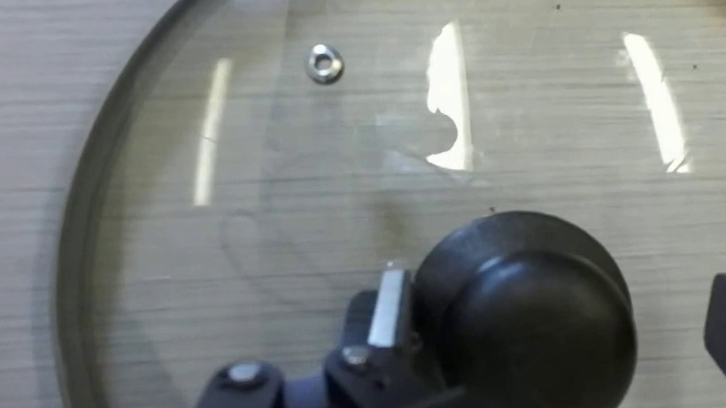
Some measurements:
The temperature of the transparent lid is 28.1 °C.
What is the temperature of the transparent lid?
The temperature of the transparent lid is 28.1 °C.

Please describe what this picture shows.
The picture shows a close view of a clear round lid with a black knob and a small metal ring, resting on a grey streaked surface, with dark gripper parts at the lower edge and bright light reflections on the lid.

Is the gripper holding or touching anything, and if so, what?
The gripper's jaw appears to be at or against the side of the round black knob, although it is not clear whether it has a firm grasp.

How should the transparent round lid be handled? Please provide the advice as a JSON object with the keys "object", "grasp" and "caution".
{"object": "transparent round lid", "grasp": "Hold it by the central knob and lift it straight up.", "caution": "Move it slowly and set it down gently, as the clear panel may be breakable."}

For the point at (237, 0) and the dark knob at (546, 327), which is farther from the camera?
The point at (237, 0).

